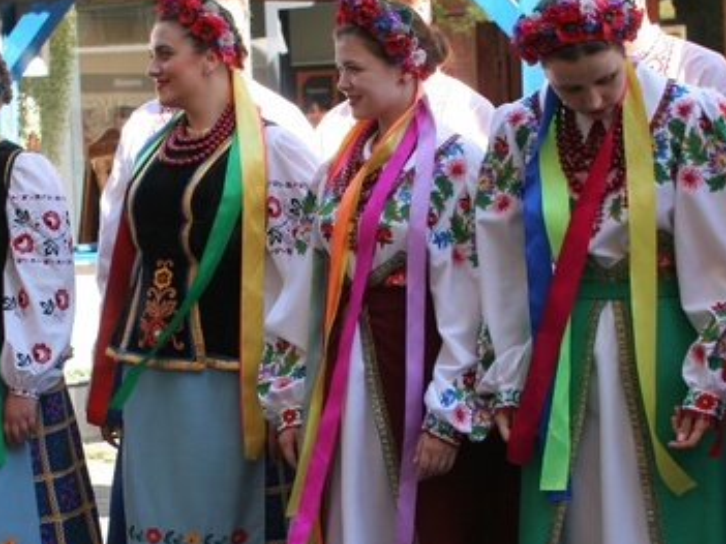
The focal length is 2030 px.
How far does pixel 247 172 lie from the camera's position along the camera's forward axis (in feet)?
18.5

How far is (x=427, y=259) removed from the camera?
510cm

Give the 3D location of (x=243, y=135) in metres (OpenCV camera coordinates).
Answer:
(-0.34, -0.38, 5.69)

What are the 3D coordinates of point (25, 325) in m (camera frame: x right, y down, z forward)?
(-0.97, 0.15, 5.80)

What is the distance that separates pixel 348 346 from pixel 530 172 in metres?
0.67

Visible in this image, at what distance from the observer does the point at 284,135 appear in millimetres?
5751

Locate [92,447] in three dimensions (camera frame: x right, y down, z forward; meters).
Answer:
(-1.58, 1.02, 11.77)

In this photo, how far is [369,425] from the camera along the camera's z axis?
5190 millimetres

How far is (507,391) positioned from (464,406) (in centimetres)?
13

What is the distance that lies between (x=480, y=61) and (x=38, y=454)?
9342 mm

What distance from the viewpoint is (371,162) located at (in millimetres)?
5262

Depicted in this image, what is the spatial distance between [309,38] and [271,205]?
31.1 ft

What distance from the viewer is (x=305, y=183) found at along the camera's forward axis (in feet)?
18.7

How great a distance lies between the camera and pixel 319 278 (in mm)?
5360

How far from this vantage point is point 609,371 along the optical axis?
15.7 ft

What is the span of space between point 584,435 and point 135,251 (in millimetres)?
1663

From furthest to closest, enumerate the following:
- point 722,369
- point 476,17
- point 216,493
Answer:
point 476,17 > point 216,493 > point 722,369

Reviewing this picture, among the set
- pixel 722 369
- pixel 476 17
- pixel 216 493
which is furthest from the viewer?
pixel 476 17

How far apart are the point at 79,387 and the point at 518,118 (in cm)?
713

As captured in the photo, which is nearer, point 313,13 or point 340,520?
point 340,520

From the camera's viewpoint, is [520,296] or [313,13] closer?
[520,296]

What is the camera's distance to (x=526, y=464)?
489 centimetres
